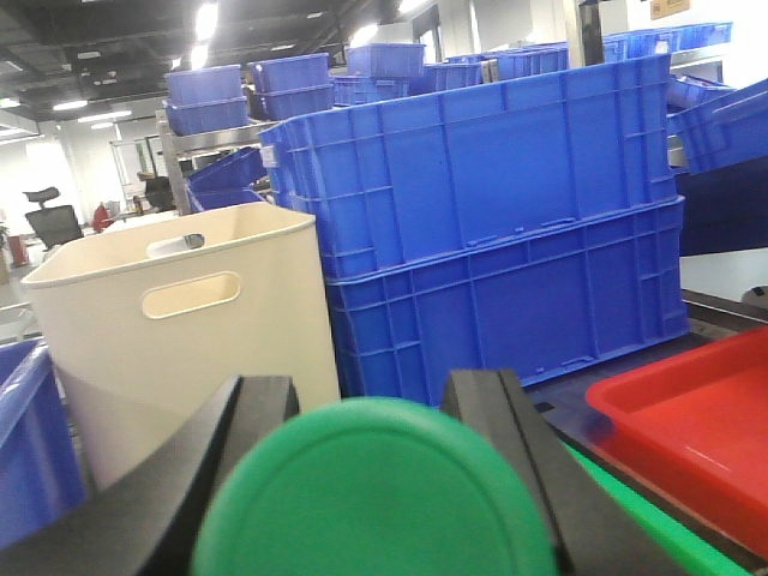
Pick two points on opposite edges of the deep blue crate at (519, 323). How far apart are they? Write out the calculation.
Real span ≈ 15.8 cm
Edge pixels: (500, 243), (534, 382)
Apparent span = sqrt((534 - 500)^2 + (382 - 243)^2) = 143 px
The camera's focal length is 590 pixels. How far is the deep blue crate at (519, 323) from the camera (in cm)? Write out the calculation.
Distance from the camera = focal length * real span / apparent span = 590 * 15.8 / 143 = 65.2 cm
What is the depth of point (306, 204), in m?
0.575
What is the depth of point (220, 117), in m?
2.800
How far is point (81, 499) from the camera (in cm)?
52.5
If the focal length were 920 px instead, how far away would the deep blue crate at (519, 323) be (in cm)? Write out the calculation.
Distance from the camera = focal length * real span / apparent span = 920 * 15.8 / 143 = 101.7 cm
